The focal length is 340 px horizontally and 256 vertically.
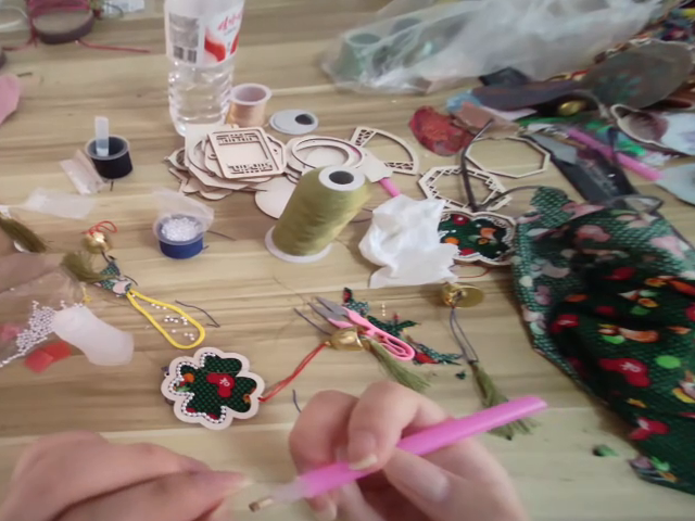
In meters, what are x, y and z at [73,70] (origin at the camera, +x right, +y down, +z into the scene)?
(-0.366, -0.377, 0.410)

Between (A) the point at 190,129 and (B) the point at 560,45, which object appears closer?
(A) the point at 190,129

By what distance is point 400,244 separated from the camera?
14.89 inches

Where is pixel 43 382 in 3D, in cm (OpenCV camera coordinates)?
(-23.2, 13.5, 19.9)

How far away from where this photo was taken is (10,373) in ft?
0.62

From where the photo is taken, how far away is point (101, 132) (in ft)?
0.98

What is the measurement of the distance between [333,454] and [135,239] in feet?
0.96

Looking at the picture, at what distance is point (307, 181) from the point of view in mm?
274

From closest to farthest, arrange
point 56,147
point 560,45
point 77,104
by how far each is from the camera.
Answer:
point 56,147
point 77,104
point 560,45

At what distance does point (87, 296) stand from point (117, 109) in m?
0.35

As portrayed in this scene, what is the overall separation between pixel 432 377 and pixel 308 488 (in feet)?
0.78

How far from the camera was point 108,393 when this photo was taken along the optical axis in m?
0.22

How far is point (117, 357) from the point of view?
0.680 ft

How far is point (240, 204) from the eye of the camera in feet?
1.19

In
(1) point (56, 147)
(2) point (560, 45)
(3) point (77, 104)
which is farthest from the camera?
(2) point (560, 45)

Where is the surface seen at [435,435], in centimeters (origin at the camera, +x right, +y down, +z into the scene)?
(2.9, 8.3, 14.5)

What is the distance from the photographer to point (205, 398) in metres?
0.24

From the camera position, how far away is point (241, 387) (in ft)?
0.86

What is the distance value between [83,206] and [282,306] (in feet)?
0.84

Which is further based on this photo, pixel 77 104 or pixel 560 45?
pixel 560 45

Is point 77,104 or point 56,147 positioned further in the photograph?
point 77,104

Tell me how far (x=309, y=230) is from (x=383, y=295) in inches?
4.22

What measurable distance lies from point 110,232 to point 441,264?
30.9 cm
